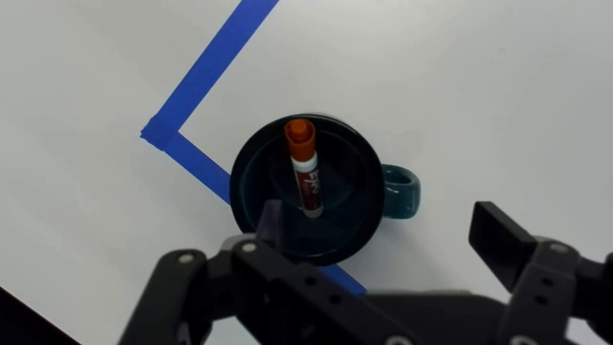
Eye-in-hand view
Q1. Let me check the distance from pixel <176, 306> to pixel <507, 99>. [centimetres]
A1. 30.3

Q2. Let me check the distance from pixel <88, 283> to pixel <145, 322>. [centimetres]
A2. 36.0

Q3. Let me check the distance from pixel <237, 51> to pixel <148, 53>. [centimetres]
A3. 8.1

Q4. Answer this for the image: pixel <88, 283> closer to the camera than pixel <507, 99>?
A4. No.

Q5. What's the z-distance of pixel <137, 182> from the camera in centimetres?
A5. 34.2

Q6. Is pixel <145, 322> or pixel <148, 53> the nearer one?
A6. pixel <145, 322>

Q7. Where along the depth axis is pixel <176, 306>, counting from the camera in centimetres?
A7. 8.8

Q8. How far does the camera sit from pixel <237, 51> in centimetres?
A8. 30.5

